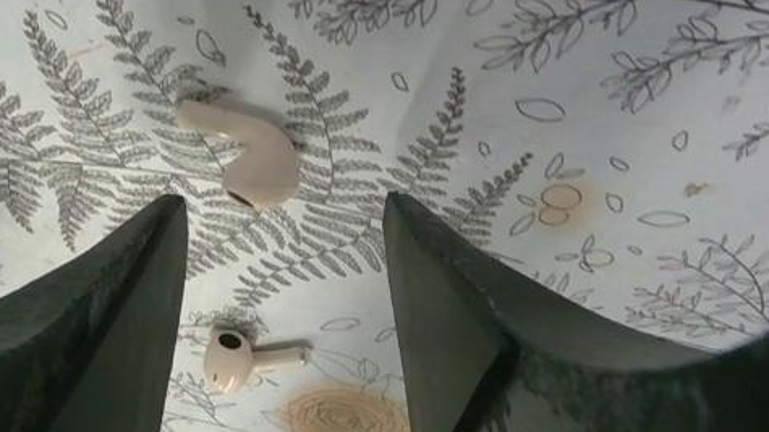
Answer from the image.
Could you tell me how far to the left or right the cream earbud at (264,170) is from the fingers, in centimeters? left by 0.4 centimetres
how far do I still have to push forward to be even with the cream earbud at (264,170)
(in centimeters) 0.8 centimetres
